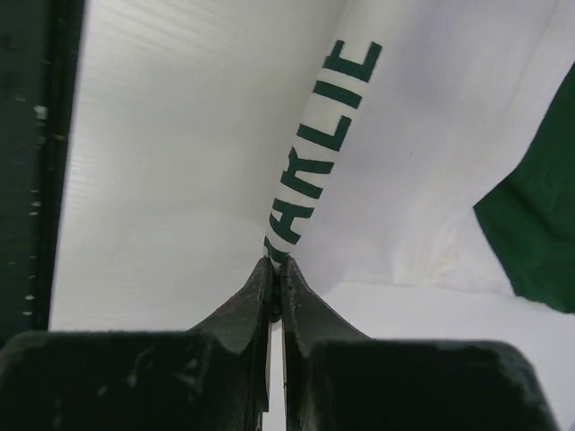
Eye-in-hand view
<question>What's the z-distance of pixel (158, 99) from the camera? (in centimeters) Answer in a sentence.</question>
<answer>Pixel (158, 99) sits 17.7 cm from the camera.</answer>
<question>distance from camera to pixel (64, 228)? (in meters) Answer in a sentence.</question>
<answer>The estimated depth of pixel (64, 228) from the camera is 0.185 m.</answer>
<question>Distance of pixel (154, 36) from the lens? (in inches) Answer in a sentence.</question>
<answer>From where the picture was taken, pixel (154, 36) is about 6.5 in away.</answer>
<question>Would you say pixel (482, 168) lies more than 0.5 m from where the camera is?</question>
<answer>No.</answer>
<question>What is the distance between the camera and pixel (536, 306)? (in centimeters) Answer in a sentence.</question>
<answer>Pixel (536, 306) lies at roughly 37.2 cm from the camera.</answer>
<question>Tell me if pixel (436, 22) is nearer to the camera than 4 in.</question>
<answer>No.</answer>
